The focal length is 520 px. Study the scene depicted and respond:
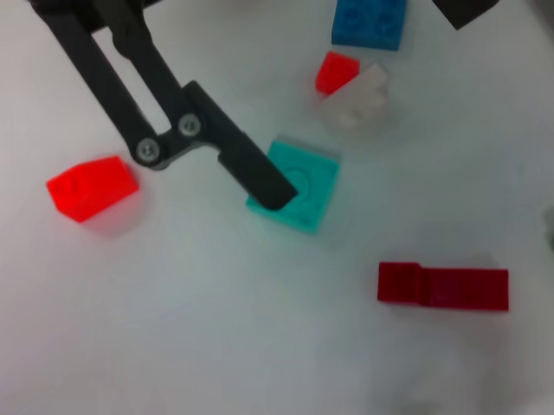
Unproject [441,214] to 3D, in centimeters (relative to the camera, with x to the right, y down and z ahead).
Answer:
(6.8, 0.2, 22.3)

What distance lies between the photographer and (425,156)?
231 mm

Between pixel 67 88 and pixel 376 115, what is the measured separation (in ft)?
0.490

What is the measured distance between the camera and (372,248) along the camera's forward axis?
0.222 meters

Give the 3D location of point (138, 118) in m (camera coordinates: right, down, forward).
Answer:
(-0.039, -0.025, 0.143)

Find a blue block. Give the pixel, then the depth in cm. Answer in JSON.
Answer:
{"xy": [368, 22], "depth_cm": 24.0}

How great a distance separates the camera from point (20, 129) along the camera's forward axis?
0.834ft

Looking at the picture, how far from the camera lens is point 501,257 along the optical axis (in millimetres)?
216

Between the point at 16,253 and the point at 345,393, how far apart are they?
0.156m

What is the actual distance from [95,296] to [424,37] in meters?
0.190

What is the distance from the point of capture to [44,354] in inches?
8.78

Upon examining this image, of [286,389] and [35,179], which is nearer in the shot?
[286,389]

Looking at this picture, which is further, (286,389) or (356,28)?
(356,28)

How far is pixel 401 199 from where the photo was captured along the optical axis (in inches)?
8.92

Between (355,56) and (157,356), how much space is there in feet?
0.528

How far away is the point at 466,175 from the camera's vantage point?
0.227 metres

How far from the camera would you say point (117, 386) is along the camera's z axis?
216 mm
